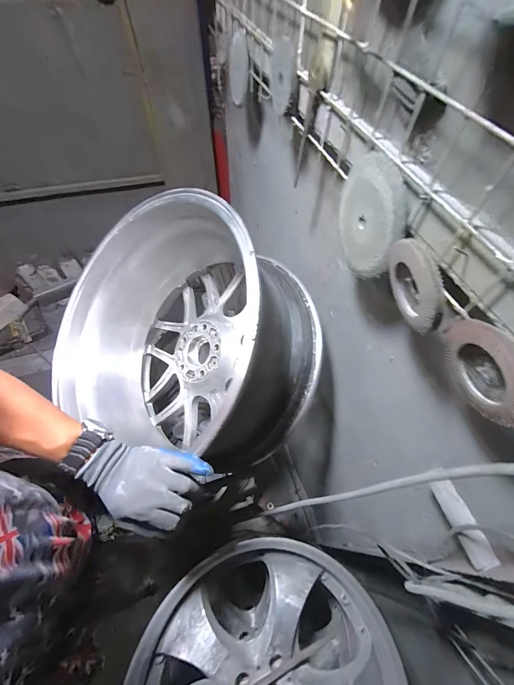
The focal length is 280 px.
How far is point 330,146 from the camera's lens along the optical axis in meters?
0.40

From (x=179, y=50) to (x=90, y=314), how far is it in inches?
44.26

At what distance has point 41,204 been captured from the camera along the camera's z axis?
1.29 meters

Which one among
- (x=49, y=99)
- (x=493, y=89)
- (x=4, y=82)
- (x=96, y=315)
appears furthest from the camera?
(x=49, y=99)

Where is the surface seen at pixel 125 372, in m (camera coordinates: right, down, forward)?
(-0.309, 0.076, 0.683)

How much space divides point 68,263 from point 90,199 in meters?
0.35

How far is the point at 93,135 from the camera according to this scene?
1461mm

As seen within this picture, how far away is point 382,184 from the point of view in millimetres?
299

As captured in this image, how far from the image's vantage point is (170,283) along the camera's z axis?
695mm

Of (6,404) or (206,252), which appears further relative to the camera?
(206,252)

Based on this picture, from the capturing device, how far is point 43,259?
1.43 metres

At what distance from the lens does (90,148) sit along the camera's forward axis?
1531mm

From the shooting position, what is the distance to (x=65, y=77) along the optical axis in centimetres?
116.3

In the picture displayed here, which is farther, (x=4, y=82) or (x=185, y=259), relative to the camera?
(x=4, y=82)

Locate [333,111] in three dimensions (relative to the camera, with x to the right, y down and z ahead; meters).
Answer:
(0.101, -0.297, 0.377)

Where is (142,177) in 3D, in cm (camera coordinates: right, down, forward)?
(-49.4, -71.7, 130.8)

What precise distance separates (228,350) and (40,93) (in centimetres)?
140.2

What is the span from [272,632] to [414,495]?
1.226 ft

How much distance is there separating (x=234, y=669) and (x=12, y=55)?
70.51 inches

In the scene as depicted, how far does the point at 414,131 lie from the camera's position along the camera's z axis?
26.7 centimetres

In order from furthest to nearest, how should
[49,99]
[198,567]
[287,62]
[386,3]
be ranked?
[49,99], [198,567], [287,62], [386,3]

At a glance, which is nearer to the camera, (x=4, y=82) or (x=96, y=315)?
(x=96, y=315)

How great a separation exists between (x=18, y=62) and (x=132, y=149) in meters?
0.53
